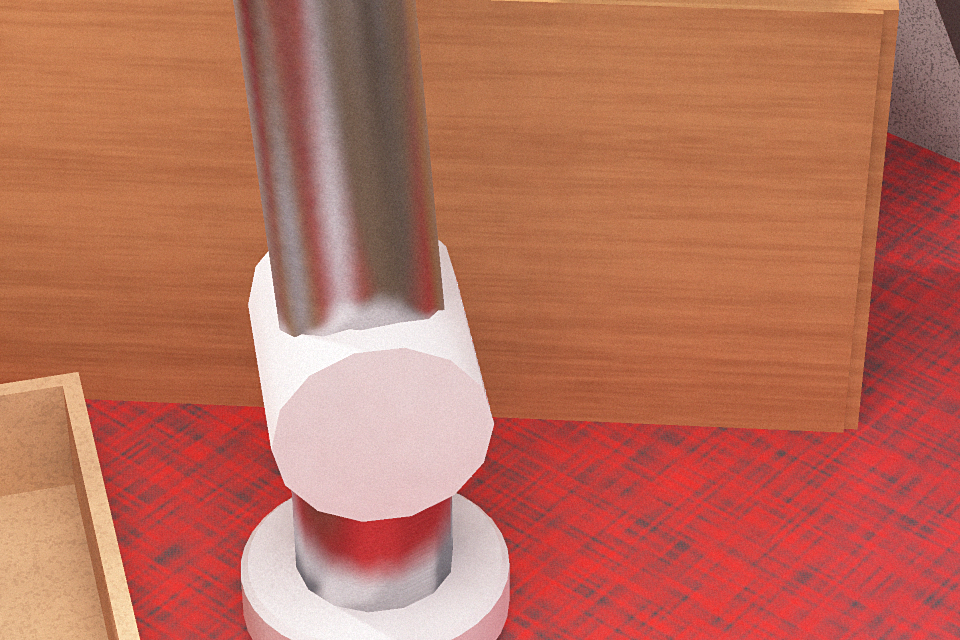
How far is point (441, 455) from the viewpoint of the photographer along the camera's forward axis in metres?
1.399

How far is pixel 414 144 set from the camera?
1324 mm

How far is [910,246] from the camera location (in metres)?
1.797

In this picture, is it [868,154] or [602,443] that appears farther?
[602,443]

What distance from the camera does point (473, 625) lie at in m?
1.477

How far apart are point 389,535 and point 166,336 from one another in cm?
25.8

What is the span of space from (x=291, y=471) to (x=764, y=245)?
33.2 centimetres

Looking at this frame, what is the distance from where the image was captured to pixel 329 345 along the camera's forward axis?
136.5cm

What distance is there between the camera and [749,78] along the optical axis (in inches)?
59.35

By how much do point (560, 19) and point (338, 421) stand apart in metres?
0.264

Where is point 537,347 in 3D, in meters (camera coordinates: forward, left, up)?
(1.629, -0.033, -0.016)

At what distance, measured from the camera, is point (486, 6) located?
1493 millimetres

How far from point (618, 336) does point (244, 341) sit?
0.217 meters

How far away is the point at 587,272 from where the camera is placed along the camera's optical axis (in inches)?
62.73

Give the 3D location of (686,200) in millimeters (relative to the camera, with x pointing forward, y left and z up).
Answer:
(1558, -114, 66)

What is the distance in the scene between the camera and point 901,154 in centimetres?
187.9

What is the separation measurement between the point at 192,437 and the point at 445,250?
0.259 metres

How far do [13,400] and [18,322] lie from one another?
0.092 meters

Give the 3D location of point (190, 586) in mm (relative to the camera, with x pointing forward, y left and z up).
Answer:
(1548, 159, -146)
